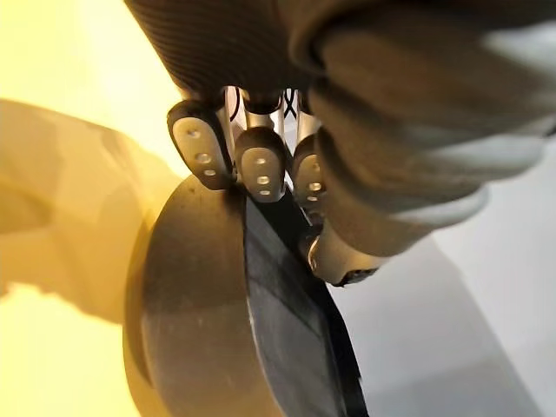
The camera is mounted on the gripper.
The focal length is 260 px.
Pixel (132,83) vs pixel (167,268): how much deeper into the scene is the first in cm? No need to be exact.
4 cm
Range to pixel (78,266)?
[A] 9 cm
[B] 15 cm
[A]
What distance separates pixel (495,339) from the camera?
[A] 127 cm
[B] 199 cm
[C] 51 cm
[D] 80 cm
[C]
